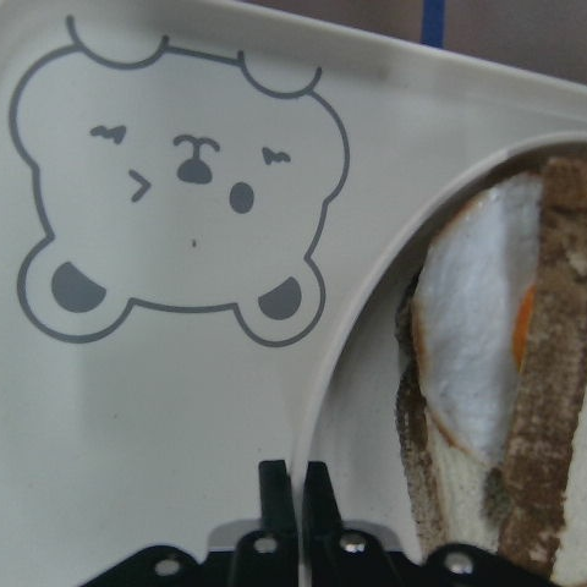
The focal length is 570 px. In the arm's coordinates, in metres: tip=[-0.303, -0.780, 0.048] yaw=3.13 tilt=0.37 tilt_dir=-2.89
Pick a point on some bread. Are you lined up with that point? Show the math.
Bread: at (552, 506)
Spot straight below the gripper: (248, 463)
Gap right in the image ≈ 0.083 m
Gap up in the image ≈ -0.010 m
Image right, in the arm's axes = (cos(yaw), sin(yaw)) = (cos(3.13), sin(3.13)) = (-1.000, 0.012)
Image up, in the arm's axes = (-sin(yaw), cos(yaw)) = (-0.012, -1.000)
Move = gap right * image right + gap up * image up = 0.083 * (-1.000, 0.012) + (-0.010) * (-0.012, -1.000) = (-0.083, 0.011) m
Goal = tip + move = (-0.303, -0.780) + (-0.083, 0.011) = (-0.386, -0.769) m
Distance to move = sqrt((-0.083)^2 + 0.011^2) = 0.084 m
Lined up (within 0.02 m)? 0.084 >= 0.02, so no
